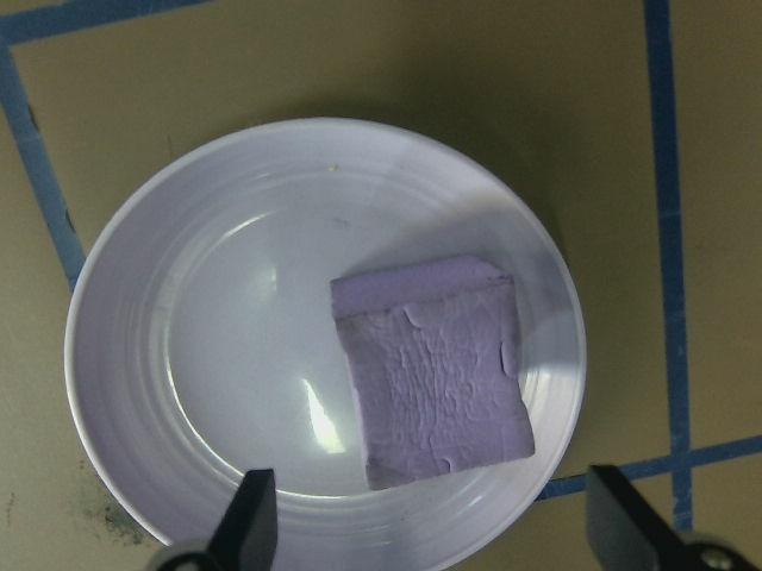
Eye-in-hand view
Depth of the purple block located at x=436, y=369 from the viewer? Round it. The depth is 17 cm.
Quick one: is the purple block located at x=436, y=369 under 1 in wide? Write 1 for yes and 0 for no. 0
